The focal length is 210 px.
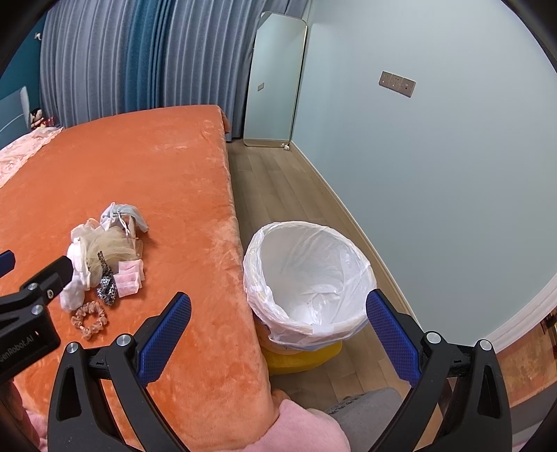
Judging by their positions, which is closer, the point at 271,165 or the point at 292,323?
the point at 292,323

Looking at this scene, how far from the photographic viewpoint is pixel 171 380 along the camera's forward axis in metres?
0.22

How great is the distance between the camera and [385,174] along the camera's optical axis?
1003 mm

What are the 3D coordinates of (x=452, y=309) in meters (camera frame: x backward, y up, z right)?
(-0.649, -0.319, 0.723)

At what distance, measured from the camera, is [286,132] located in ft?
6.82

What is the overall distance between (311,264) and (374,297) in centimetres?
43.2

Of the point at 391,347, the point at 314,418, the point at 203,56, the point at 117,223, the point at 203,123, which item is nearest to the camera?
the point at 391,347

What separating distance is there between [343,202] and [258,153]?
37.67 inches

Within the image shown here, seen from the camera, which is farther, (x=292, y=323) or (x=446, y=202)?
(x=446, y=202)

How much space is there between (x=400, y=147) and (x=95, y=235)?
1173 mm

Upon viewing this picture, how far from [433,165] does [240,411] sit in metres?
1.01

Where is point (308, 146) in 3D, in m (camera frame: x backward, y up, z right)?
(-1.777, 0.762, 0.247)

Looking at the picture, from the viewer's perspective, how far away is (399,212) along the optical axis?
3.086 ft

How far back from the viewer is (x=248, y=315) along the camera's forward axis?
339mm

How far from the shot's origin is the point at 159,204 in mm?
474

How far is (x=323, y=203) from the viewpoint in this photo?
1.48 meters

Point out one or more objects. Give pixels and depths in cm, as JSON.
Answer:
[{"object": "white-lined bin", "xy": [306, 275], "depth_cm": 55.5}]

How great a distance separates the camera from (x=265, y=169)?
5.554 ft
